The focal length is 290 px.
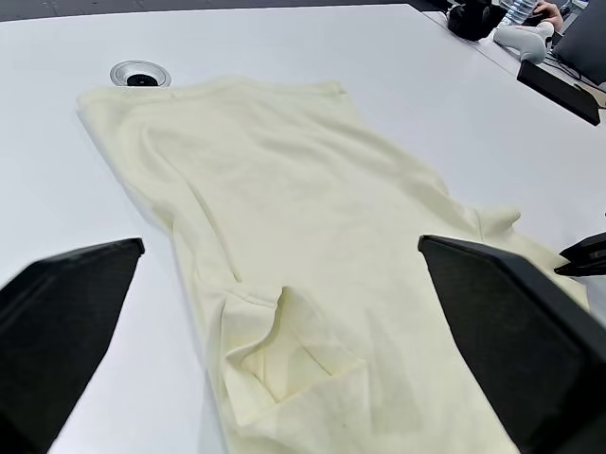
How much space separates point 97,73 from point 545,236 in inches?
21.62

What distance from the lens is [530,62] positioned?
683mm

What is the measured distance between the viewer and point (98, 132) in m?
0.271

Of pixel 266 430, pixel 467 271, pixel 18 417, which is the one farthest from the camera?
pixel 266 430

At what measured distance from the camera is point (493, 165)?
0.405 meters

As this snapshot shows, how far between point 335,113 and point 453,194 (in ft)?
0.603

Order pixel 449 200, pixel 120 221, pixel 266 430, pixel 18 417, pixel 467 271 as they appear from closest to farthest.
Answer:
pixel 18 417 → pixel 467 271 → pixel 266 430 → pixel 120 221 → pixel 449 200

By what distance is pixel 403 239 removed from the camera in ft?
0.947

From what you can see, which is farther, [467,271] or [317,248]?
[317,248]

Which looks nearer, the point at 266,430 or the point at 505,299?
the point at 505,299

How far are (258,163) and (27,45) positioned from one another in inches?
11.77

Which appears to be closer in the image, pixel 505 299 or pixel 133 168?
pixel 505 299

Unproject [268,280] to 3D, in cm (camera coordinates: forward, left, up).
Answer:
(22.4, 2.8, -3.1)

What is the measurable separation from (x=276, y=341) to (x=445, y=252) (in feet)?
0.476

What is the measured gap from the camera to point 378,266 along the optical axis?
26.2 cm

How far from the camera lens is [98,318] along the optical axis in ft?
0.256

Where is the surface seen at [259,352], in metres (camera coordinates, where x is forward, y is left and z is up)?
(0.192, 0.029, -0.075)

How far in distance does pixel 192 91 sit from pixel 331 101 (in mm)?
183

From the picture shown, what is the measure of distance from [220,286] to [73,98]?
25.7 cm

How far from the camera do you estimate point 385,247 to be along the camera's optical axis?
0.909ft

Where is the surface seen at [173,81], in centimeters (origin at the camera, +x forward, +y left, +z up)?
(34.2, 15.5, 19.0)

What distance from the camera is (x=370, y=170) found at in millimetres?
338

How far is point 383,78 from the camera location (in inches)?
18.71
